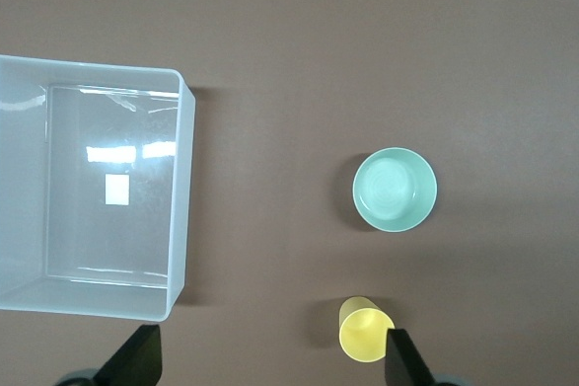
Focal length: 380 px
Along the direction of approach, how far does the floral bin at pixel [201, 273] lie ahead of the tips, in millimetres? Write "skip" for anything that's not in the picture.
skip
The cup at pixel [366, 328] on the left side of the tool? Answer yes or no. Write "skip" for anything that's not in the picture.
No.
